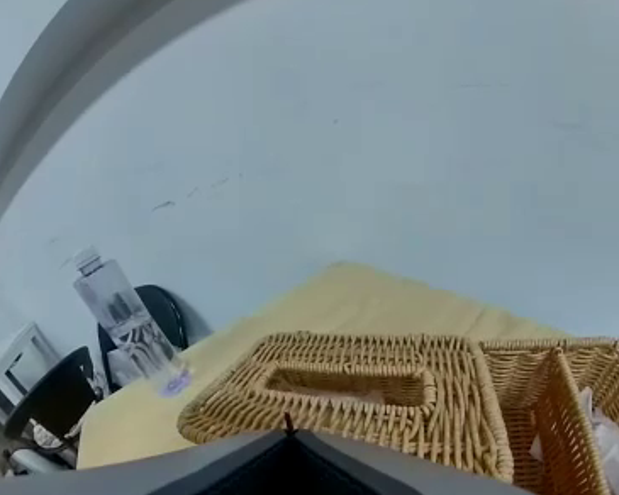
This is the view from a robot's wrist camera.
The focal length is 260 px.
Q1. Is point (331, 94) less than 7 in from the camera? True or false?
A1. false

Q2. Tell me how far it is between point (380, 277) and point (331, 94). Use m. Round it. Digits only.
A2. 0.35

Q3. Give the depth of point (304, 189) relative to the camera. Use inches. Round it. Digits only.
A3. 21

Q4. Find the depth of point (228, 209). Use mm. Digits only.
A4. 575

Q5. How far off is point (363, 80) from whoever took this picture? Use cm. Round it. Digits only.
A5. 44

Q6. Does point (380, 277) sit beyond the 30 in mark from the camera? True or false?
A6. false

